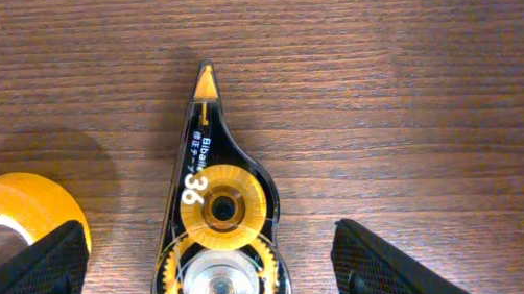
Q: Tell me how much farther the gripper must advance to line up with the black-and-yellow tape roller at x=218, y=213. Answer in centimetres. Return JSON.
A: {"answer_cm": 1.5}
